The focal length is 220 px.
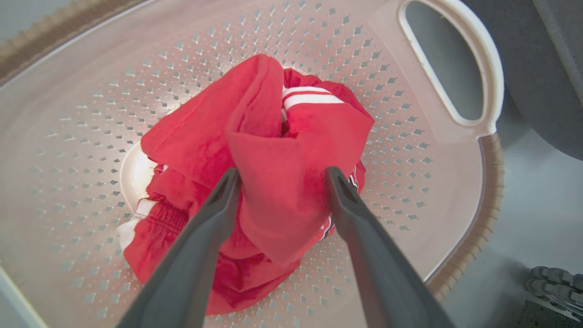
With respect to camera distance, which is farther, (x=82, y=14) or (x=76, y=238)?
(x=76, y=238)

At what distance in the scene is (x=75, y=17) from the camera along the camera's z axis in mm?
107

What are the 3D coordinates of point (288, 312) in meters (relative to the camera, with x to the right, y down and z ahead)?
(-0.002, 0.117, 0.165)

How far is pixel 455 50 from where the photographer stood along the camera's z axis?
33.5cm

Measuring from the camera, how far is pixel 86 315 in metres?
0.128

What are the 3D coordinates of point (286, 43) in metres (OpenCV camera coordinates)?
(-0.006, -0.113, 0.221)

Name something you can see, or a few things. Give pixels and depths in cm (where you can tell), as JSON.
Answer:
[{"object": "clothing", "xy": [273, 137]}, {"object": "basket", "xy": [410, 151], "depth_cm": 20.3}]

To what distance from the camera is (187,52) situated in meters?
0.180

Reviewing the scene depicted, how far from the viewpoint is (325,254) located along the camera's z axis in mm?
200

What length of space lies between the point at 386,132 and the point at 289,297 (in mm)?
174

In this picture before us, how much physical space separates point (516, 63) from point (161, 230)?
446 mm

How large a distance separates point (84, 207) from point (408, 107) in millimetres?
278

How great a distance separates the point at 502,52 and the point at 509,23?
42 millimetres

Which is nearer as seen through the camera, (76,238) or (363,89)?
(76,238)

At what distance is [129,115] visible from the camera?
20.1 cm

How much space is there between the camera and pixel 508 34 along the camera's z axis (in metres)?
0.266

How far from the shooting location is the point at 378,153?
0.239 metres

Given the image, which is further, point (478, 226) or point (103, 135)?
point (103, 135)
